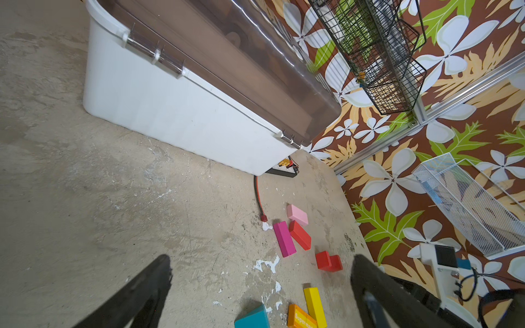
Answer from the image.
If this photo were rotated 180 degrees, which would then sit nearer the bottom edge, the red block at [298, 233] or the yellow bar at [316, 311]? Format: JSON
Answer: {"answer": "the red block"}
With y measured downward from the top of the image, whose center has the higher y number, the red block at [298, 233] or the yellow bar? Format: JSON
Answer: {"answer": "the yellow bar"}
